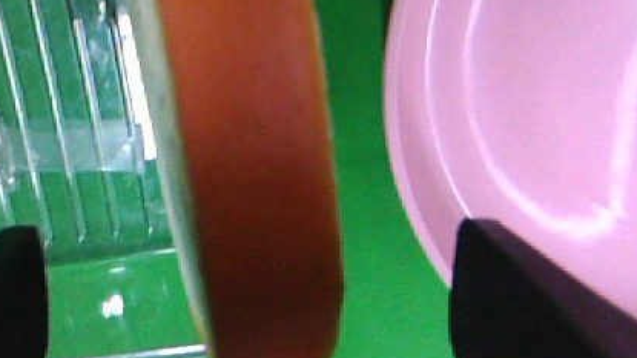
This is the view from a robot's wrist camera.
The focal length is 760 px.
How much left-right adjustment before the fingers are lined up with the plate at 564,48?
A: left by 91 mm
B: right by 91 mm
B
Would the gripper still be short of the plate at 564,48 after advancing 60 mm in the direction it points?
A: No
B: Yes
B
